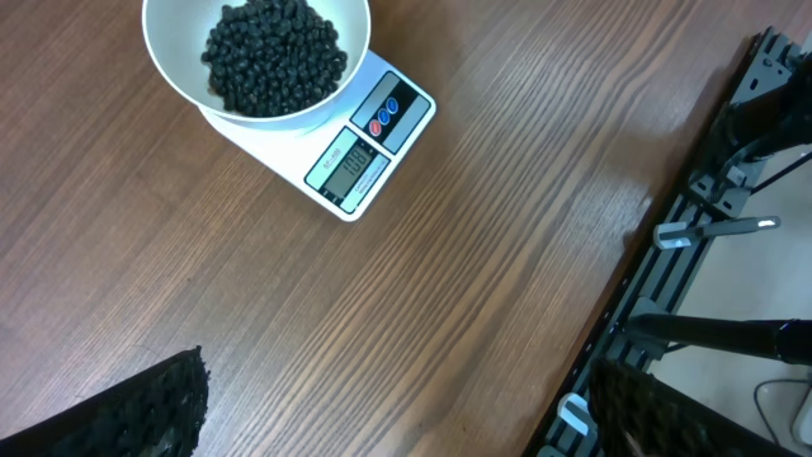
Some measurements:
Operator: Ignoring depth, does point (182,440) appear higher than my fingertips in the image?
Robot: No.
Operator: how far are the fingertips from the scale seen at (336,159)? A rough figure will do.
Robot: Roughly 31 cm.
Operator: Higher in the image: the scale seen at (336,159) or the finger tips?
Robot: The scale seen at (336,159).
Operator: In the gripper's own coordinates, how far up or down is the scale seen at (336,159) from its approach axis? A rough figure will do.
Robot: Down 4 cm.
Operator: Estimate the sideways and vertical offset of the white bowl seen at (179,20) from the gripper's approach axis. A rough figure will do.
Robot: Left 18 cm / up 8 cm.
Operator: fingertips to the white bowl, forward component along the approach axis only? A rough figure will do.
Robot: Roughly 30 cm.
